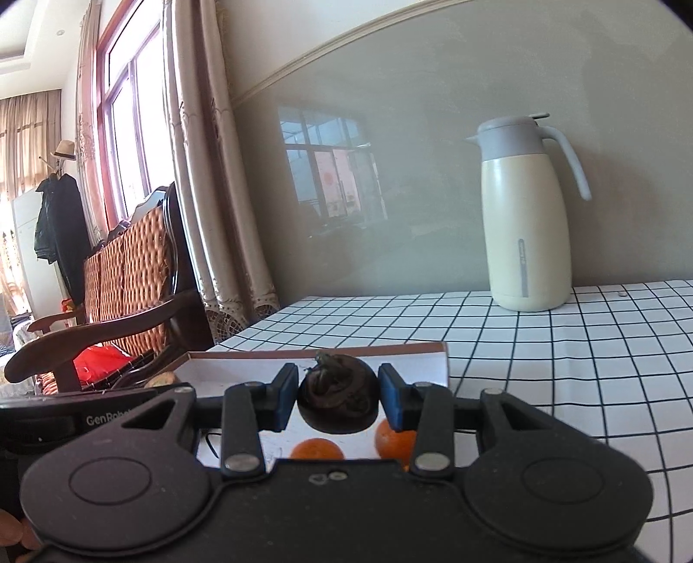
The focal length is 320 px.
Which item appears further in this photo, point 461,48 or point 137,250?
point 137,250

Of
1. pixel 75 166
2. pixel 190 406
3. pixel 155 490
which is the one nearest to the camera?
pixel 155 490

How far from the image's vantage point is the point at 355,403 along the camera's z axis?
0.116 m

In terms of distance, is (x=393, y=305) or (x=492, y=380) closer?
(x=492, y=380)

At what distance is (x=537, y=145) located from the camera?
1.096 ft

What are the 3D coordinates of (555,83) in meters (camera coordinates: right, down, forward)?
(0.346, -0.338, 0.348)

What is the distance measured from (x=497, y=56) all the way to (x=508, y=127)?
19.2 centimetres

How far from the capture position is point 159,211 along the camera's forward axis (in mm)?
825

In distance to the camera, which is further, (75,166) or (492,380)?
(75,166)

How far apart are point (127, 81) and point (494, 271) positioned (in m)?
2.007

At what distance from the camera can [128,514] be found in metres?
0.035

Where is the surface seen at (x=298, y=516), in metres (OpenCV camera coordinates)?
(-0.007, 0.037, 0.043)

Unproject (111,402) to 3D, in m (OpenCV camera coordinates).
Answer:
(-0.106, 0.051, 0.116)

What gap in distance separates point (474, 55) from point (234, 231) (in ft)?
2.045

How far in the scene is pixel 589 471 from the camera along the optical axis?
0.043 m

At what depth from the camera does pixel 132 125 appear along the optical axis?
1.234 metres

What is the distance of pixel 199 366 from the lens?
389 millimetres

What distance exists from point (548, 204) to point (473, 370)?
0.240 meters

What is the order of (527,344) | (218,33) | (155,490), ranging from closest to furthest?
(155,490), (527,344), (218,33)

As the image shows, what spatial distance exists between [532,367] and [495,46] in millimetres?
506

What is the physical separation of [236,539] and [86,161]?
2199mm

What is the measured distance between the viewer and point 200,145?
64.7 centimetres

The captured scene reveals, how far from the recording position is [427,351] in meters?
0.287
